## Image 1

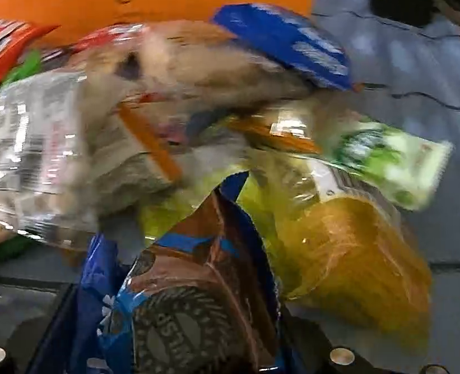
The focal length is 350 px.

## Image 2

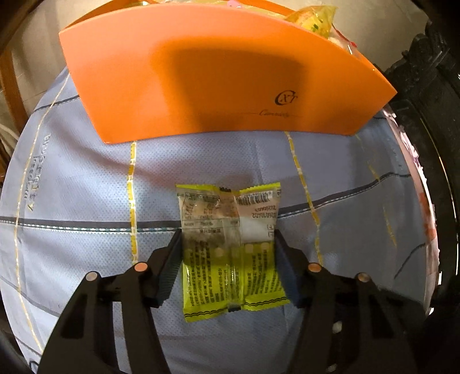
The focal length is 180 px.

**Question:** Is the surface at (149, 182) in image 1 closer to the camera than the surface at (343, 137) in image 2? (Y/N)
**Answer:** Y

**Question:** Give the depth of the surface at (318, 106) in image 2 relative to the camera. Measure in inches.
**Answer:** 5.6 inches

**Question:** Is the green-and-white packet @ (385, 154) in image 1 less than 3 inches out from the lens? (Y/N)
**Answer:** N

